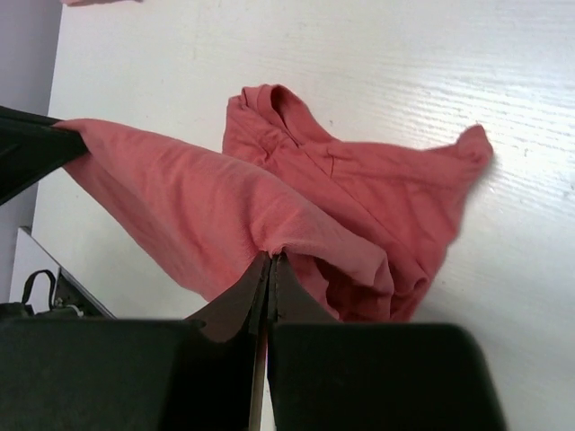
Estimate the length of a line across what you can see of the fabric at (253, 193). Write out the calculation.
True size ≈ 27.8 cm
Opposite edges: (68, 166), (458, 225)
Apparent size = √((458 - 68)² + (225 - 166)²) = 394 px
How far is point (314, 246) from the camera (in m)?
0.155
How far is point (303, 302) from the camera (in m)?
0.090
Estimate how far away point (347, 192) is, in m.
0.295
